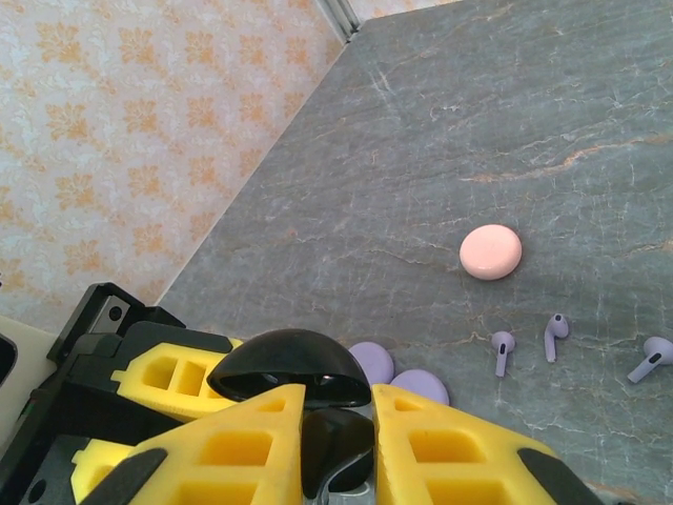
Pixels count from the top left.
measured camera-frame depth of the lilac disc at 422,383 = 307mm
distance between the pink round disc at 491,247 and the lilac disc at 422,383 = 122mm
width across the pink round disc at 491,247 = 48mm
